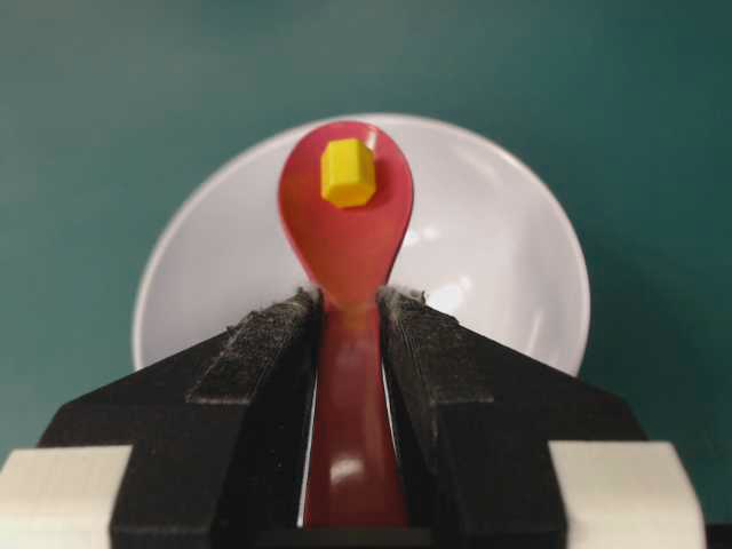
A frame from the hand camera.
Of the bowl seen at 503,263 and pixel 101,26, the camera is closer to the bowl seen at 503,263.
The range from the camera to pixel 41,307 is 35.0 centimetres.
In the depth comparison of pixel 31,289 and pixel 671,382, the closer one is pixel 671,382.
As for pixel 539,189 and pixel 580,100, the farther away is pixel 580,100.
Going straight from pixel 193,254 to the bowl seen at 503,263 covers 11.7 centimetres.
